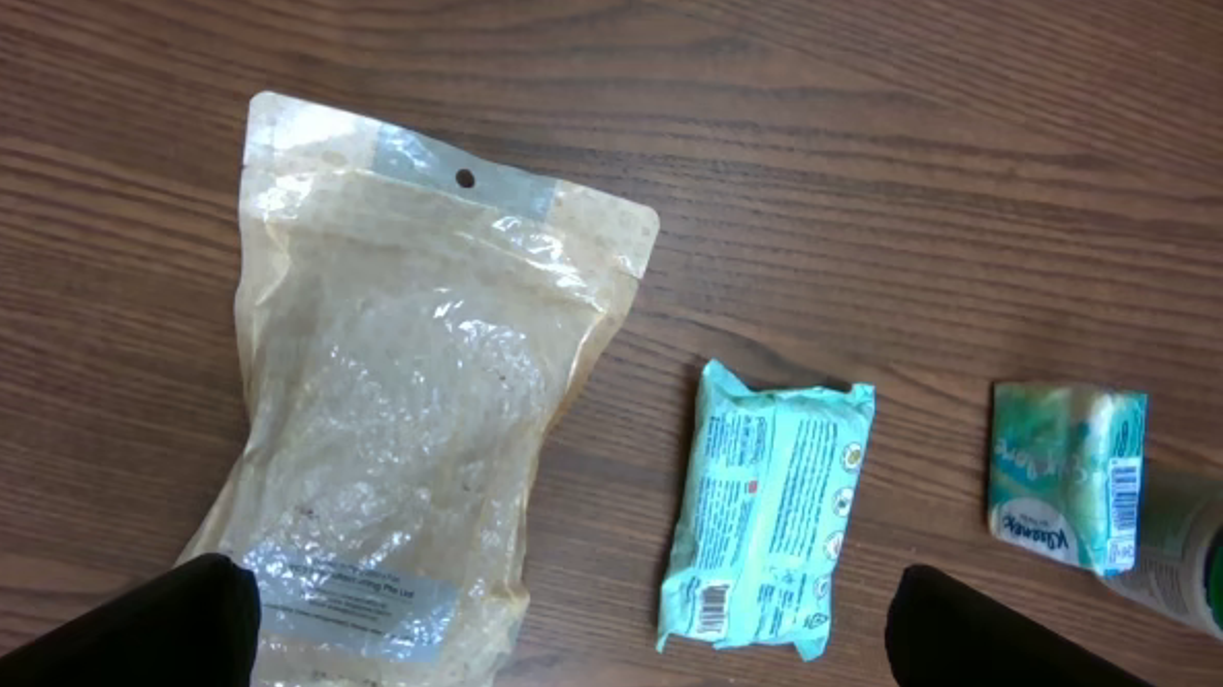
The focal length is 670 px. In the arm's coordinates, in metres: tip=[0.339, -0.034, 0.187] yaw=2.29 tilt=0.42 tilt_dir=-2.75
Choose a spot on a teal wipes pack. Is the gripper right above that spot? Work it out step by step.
Teal wipes pack: at (780, 438)
Where the gripper would land: (501, 423)
Gap right in the image ≈ 0.115 m
Gap up in the image ≈ -0.009 m
Image right, in the arm's axes = (cos(yaw), sin(yaw)) = (cos(2.29), sin(2.29)) = (-0.659, 0.752)
Image up, in the arm's axes = (-sin(yaw), cos(yaw)) = (-0.752, -0.659)
Move = gap right · image right + gap up · image up = 0.115 · (-0.659, 0.752) + (-0.009) · (-0.752, -0.659) = (-0.069, 0.092) m
New position = tip + move = (0.339, -0.034) + (-0.069, 0.092) = (0.270, 0.058) m
Distance to move = √((-0.069)² + 0.092²) = 0.115 m
Lined up (within 0.02 m)? 0.115 ≥ 0.02, so no
